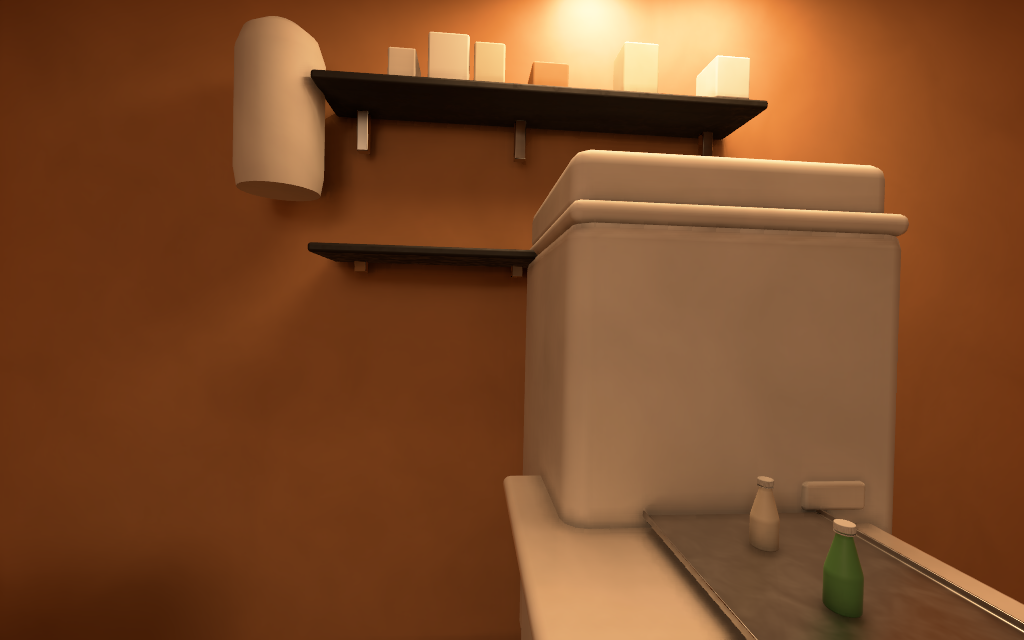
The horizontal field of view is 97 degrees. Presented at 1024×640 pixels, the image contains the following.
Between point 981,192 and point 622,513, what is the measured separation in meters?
2.17

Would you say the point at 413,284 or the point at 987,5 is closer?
the point at 413,284

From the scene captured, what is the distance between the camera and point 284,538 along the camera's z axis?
1.65 metres

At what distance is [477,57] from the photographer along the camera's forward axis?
4.733ft

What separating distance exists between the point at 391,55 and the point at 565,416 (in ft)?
4.14

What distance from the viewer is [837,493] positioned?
94.4 centimetres

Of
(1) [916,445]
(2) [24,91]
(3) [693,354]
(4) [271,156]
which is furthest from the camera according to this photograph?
(1) [916,445]

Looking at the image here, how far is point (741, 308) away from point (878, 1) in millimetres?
1841

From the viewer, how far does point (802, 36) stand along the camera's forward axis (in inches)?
70.84

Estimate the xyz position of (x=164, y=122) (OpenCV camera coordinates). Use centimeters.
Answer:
(-121.5, -69.1, 159.0)

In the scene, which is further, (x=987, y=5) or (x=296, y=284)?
(x=987, y=5)

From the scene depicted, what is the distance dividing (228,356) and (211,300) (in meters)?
0.21

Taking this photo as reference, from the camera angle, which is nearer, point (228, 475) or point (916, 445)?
point (228, 475)

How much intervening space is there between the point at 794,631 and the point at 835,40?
7.081 ft

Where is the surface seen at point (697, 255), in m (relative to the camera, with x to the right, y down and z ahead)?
(0.375, -0.130, 0.919)

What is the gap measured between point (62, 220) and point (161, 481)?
964 mm

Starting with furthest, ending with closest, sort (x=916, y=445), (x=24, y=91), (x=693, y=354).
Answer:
(x=916, y=445) → (x=24, y=91) → (x=693, y=354)

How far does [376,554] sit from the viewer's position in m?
1.68

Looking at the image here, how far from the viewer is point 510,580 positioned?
1724 mm

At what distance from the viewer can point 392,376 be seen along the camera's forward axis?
1.67 meters

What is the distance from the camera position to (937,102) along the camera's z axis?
73.08 inches

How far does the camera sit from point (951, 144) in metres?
1.86

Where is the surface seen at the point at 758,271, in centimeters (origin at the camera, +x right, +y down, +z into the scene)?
(50.5, -9.9, 93.2)
